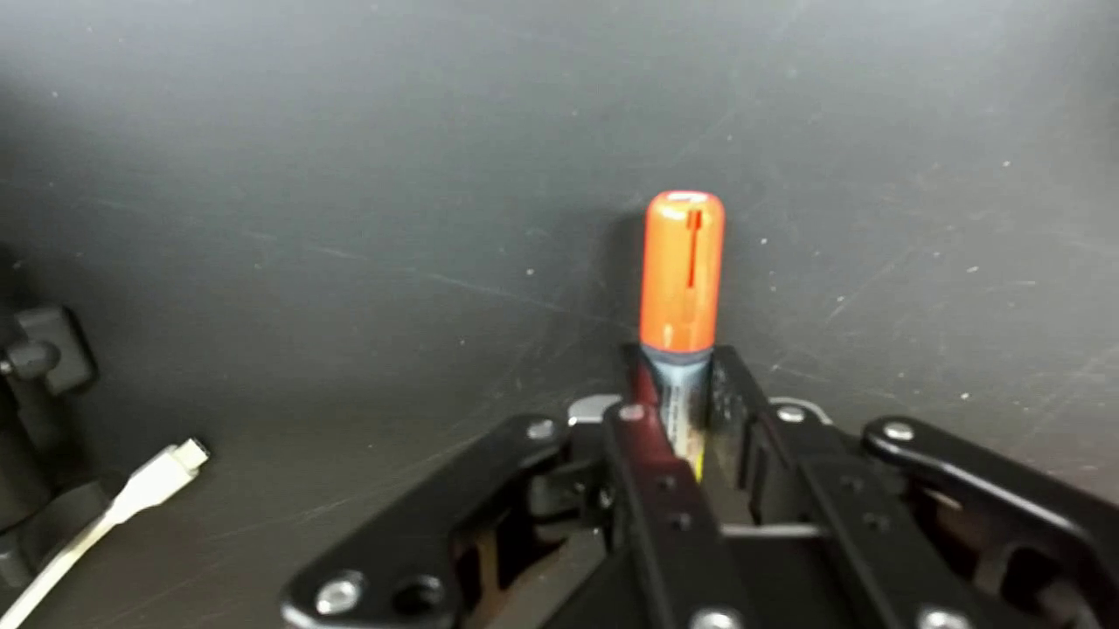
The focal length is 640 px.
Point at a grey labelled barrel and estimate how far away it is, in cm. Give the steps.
Position in the image: (682, 392)
Endpoints: (639, 332), (714, 337)
Apparent span = √((714 - 639)² + (337 - 332)²) = 75 px
Real span ≈ 1.9 cm
Depth = focal length × real span / apparent span = 640 × 1.9 / 75 = 16.2 cm
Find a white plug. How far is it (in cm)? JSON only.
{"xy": [157, 479], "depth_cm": 18.8}
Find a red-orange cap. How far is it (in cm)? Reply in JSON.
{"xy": [682, 271], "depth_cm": 15.1}
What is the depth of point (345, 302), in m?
0.18
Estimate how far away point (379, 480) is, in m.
0.20
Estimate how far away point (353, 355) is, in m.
0.18
